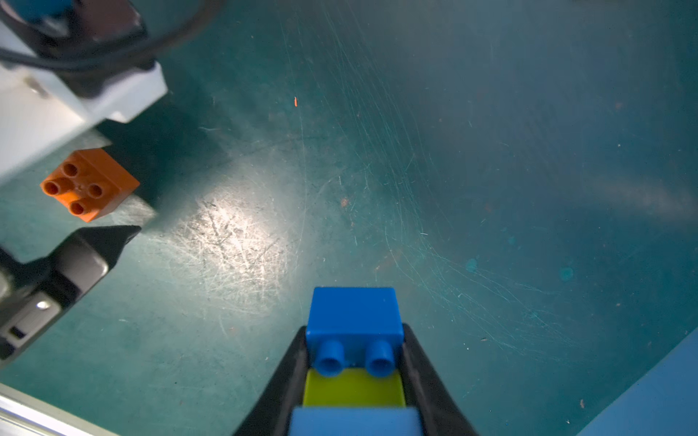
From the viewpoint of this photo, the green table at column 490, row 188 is 22.5cm away.
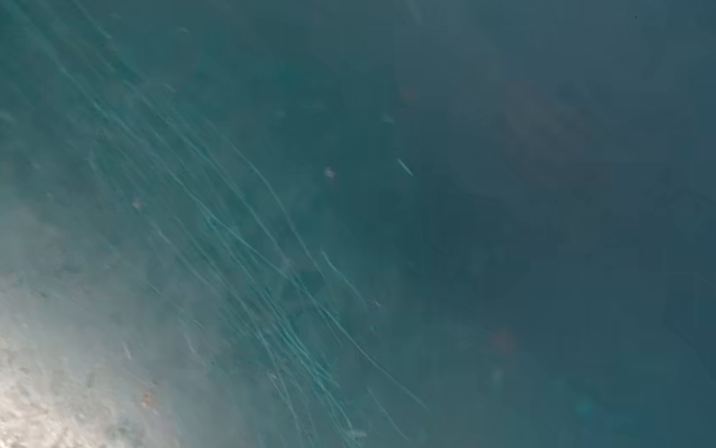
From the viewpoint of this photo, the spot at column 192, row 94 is 19.8cm away.
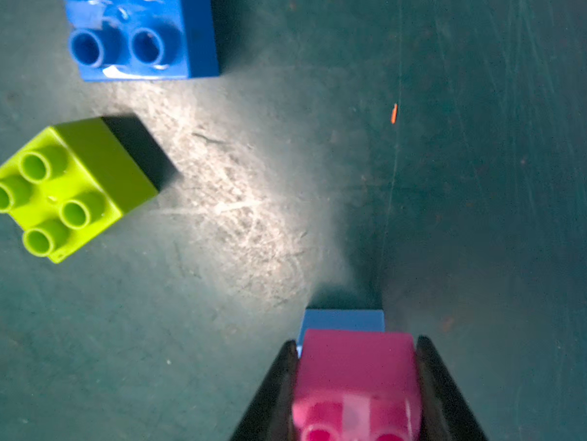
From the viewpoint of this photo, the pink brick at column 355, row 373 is 7.9cm away.
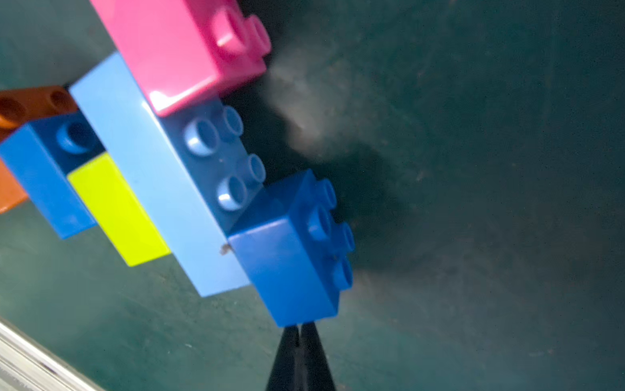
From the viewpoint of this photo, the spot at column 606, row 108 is 7.7cm away.
